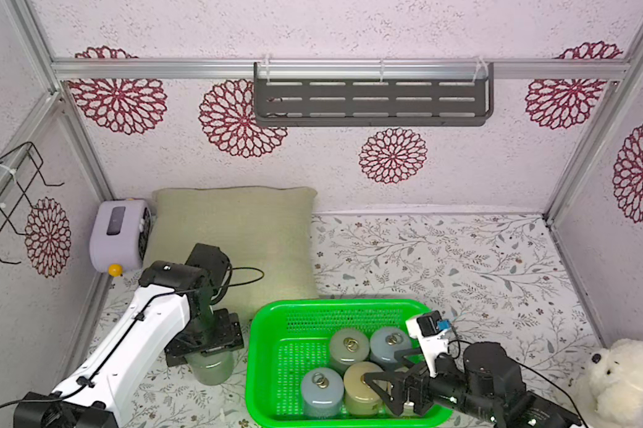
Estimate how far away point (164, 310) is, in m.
0.549
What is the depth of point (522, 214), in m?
1.251
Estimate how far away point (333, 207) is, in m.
1.274
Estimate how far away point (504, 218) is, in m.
1.244
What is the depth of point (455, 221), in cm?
124.0
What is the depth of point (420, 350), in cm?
68.7
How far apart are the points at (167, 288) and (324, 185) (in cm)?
72.6
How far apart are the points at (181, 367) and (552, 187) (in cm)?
104.4
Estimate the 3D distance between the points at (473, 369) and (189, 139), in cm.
83.5
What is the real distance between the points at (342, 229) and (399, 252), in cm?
16.5
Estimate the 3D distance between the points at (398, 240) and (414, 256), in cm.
6.4
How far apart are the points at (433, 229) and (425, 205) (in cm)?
9.8
